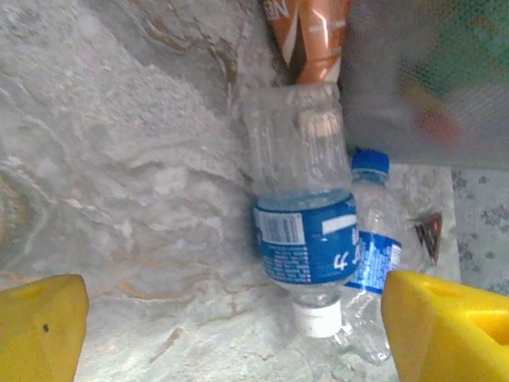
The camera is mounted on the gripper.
Q: Tell me if the smaller bottle seen at [373, 257] is on the right or left side of the gripper as shown in the photo.
A: right
Q: Would the fingertips overshoot the level of the smaller bottle seen at [373, 257] were the gripper moved 9.6 centimeters forward along its axis? Reply YES or NO.
A: NO
